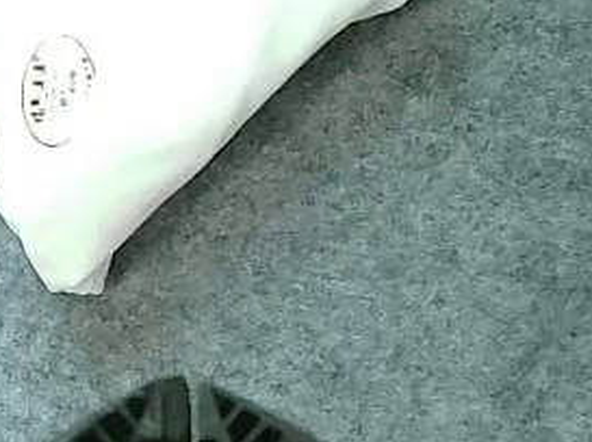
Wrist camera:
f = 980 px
What's the z-distance of the small round label at 61,85 from the camera? Give it in mm.
About 222 mm from the camera.
dist the small round label at 61,85 to pixel 551,196? Give it in mm.
roughly 114 mm
Distance of pixel 460,332 from the lens? Give it in mm.
Somewhere near 227 mm.
How far do you reckon pixel 460,332 is from pixel 111,81? Give it in mm.
Best guess: 97 mm.
Quick one: depth of pixel 87,276? Give it in mm.
Looks like 229 mm.
